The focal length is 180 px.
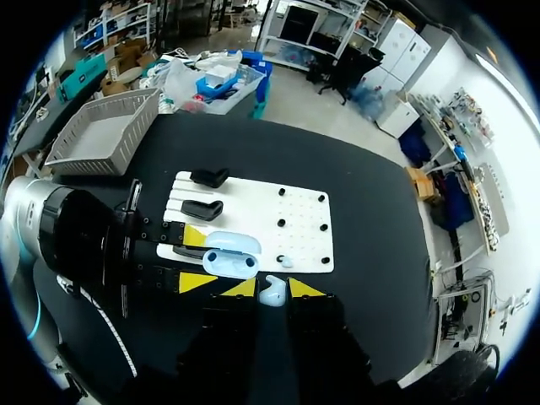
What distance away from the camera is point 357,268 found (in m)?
0.312

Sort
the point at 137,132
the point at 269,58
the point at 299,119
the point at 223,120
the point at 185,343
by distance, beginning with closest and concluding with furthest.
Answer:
the point at 185,343 < the point at 137,132 < the point at 223,120 < the point at 299,119 < the point at 269,58

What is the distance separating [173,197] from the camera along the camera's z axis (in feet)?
0.905

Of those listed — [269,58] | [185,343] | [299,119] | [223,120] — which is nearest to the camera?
[185,343]

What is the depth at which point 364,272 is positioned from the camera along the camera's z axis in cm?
31.3

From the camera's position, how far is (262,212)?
0.304 metres

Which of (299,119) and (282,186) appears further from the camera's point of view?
(299,119)

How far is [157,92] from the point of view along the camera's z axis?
292 mm

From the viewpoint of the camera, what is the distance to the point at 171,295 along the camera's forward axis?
0.221m

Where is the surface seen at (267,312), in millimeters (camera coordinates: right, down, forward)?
(-10, 158, 247)

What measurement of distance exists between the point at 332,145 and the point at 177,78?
2.785 ft

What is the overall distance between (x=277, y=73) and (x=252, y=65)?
1588mm

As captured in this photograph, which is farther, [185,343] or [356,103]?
[356,103]

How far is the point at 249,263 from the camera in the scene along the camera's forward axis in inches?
6.22

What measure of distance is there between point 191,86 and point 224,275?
0.868 metres

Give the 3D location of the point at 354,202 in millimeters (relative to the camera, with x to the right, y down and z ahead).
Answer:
(184, -20, 375)

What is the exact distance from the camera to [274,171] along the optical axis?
0.354 m

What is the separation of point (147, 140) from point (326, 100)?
8.014ft

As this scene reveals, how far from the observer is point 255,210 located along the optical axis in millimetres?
302

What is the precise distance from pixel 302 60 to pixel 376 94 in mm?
1283

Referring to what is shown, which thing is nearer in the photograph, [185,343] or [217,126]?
[185,343]

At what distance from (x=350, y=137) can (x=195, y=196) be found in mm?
2022

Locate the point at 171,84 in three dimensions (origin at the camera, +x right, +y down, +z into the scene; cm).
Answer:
(-50.3, -62.8, 60.2)
